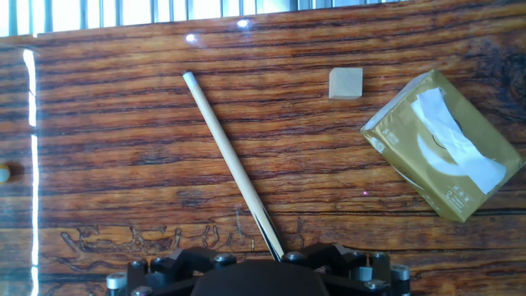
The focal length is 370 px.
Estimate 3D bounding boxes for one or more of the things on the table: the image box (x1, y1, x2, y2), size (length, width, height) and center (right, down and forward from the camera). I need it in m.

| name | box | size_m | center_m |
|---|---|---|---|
| wooden block | [329, 67, 362, 99] | [0.031, 0.031, 0.032] | [0.089, -0.069, 0.409] |

